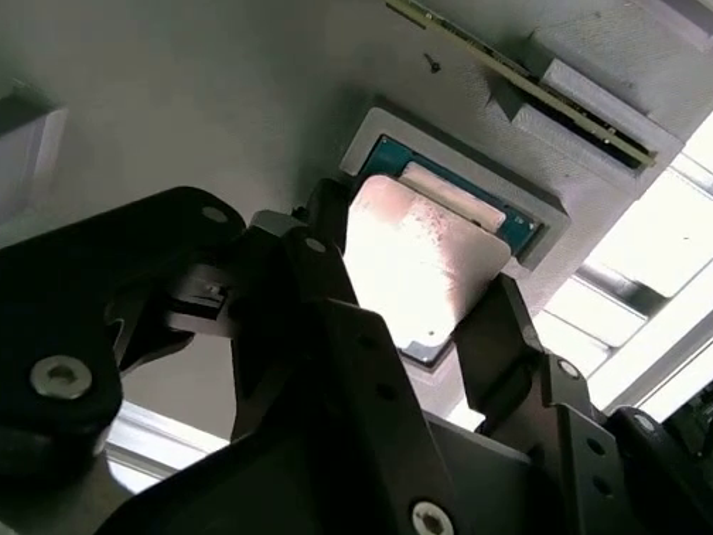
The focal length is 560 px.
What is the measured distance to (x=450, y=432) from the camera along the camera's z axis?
9.0cm

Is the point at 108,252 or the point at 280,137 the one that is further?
the point at 280,137

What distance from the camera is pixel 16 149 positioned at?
135 mm

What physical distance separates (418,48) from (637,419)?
9.5cm

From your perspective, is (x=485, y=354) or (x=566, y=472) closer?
(x=566, y=472)

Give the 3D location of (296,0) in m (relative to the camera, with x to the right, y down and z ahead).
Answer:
(-0.014, -0.061, 0.130)

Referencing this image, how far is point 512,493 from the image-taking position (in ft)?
0.273

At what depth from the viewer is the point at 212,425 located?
0.664 feet

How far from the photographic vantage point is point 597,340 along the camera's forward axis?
0.181 meters

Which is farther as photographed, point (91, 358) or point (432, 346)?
point (432, 346)

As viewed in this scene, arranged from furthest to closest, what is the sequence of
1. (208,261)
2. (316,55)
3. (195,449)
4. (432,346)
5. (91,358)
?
1. (195,449)
2. (432,346)
3. (316,55)
4. (208,261)
5. (91,358)

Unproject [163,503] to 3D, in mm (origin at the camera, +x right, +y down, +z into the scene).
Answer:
(-21, 26, 61)

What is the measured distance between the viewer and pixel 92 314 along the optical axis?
7.7 centimetres

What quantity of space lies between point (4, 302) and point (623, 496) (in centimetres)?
9.3

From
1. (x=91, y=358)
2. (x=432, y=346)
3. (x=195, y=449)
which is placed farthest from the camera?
(x=195, y=449)

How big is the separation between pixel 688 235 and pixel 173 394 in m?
0.172

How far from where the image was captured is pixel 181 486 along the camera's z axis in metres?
0.064

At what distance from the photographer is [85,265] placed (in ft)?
0.278

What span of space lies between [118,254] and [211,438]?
5.62 inches

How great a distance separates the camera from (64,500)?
0.206 ft

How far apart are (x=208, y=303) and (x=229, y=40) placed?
6.7 centimetres

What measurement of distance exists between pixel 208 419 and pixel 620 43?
17.2 cm

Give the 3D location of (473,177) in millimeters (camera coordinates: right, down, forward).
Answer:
(29, -22, 137)
